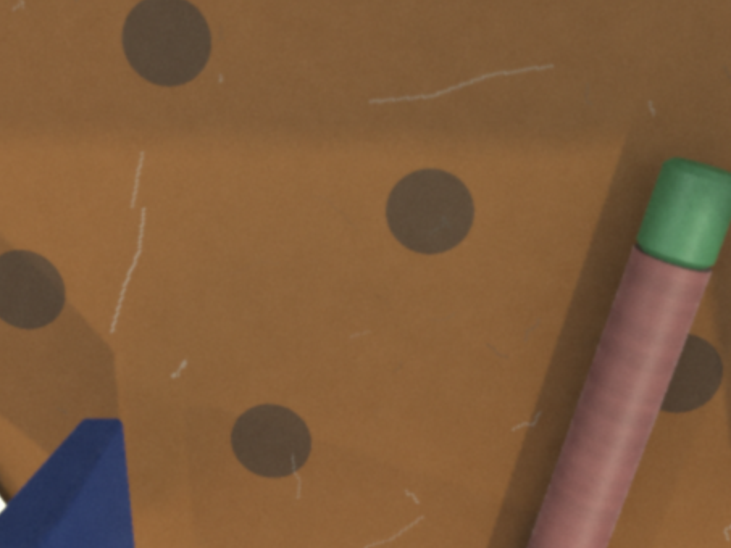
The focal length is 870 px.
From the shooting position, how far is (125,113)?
0.12 metres

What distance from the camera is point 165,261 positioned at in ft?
0.41

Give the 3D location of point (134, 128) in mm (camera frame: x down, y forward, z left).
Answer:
(-20, 121, 32)

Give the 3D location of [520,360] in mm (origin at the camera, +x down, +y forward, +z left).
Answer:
(12, 127, -22)

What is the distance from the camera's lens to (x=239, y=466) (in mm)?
135

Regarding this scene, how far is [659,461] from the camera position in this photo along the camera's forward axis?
130 mm

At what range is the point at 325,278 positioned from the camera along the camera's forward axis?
12.5 cm

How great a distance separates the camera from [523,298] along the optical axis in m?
0.12

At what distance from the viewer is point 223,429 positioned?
13.4 cm

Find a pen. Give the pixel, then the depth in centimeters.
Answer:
(618, 405), 11.5 centimeters

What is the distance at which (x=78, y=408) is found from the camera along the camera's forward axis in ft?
0.44
